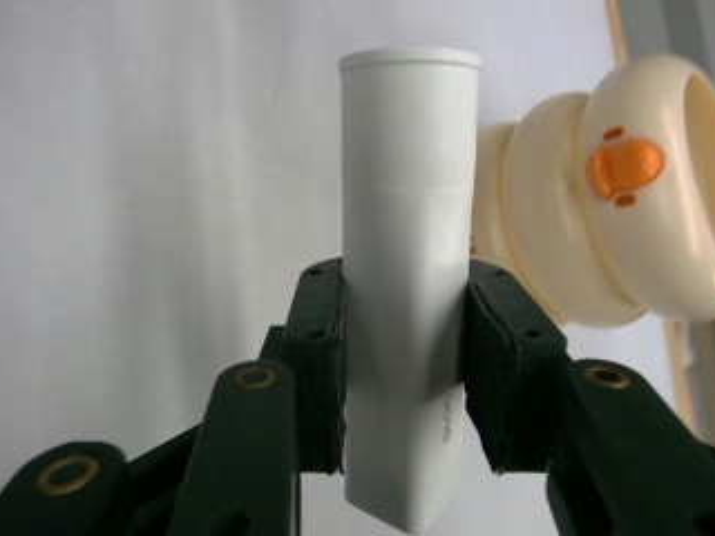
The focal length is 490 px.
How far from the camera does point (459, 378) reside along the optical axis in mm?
94

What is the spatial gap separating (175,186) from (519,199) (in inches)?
4.85

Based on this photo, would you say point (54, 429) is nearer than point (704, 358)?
Yes

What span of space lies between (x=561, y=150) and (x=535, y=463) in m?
0.132

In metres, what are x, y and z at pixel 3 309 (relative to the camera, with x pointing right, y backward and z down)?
(-0.085, -0.116, 0.010)

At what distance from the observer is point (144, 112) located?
5.72 inches

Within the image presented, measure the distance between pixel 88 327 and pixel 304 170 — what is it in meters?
0.090

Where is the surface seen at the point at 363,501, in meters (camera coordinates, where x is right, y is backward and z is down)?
(0.001, -0.098, 0.047)

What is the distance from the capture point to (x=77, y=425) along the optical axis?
0.121 metres

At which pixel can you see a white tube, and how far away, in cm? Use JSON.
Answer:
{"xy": [407, 224], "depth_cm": 8.2}

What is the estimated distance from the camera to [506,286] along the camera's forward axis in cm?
9.1

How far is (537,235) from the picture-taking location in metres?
0.181

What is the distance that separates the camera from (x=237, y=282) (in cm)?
15.5

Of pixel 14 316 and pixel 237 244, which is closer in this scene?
pixel 14 316

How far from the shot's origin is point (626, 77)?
16.6 centimetres

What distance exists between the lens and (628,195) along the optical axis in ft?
0.500

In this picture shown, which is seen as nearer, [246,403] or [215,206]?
[246,403]

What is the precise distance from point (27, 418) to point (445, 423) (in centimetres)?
9.8
